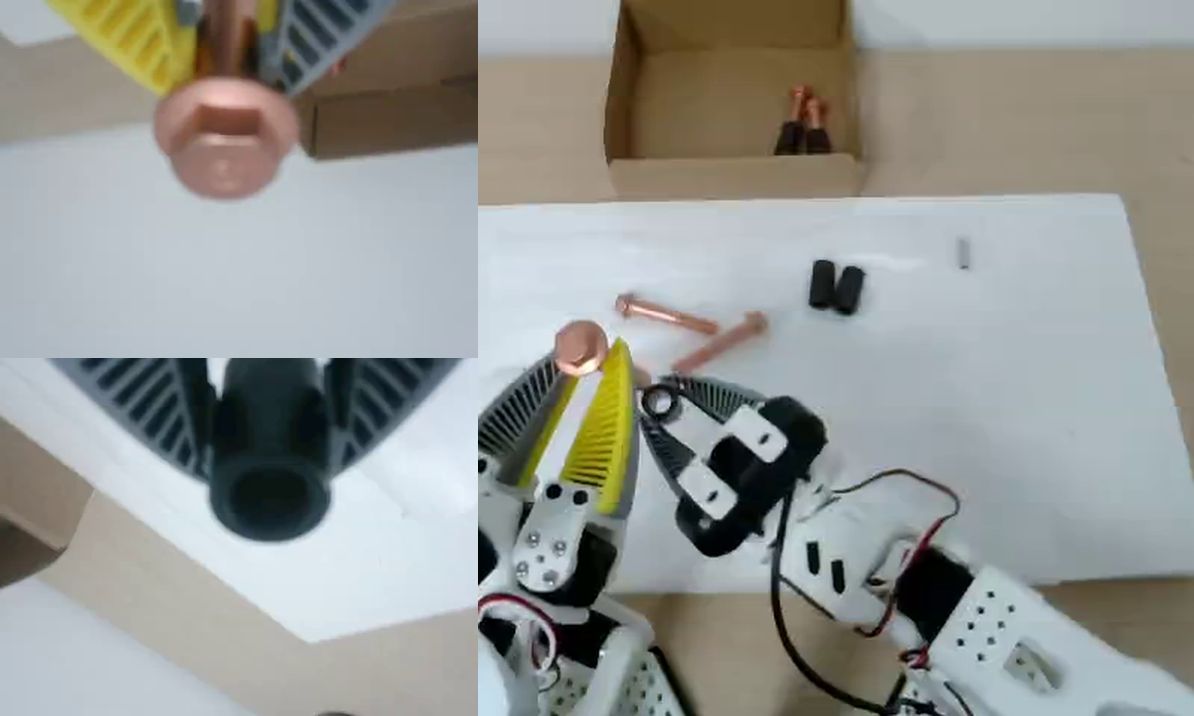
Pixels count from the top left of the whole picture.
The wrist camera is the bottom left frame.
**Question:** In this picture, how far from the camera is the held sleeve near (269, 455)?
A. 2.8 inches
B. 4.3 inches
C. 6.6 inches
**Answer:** B

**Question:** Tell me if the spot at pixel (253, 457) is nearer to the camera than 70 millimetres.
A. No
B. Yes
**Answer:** A

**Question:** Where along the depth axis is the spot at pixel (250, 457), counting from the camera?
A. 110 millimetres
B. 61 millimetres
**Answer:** A

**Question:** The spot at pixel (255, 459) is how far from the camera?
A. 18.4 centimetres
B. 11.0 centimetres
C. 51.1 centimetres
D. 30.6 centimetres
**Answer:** B

